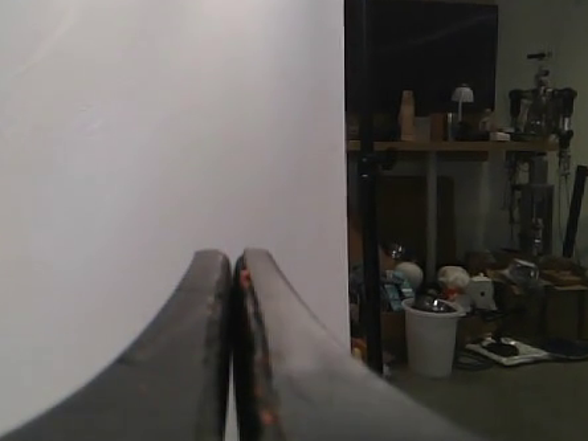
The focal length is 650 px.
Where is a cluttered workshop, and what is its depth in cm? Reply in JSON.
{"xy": [497, 76], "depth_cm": 355.6}
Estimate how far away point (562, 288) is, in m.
3.24
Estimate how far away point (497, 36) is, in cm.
354.8
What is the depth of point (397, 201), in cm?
352.5
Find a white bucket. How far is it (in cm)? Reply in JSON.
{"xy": [429, 333], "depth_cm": 295.1}
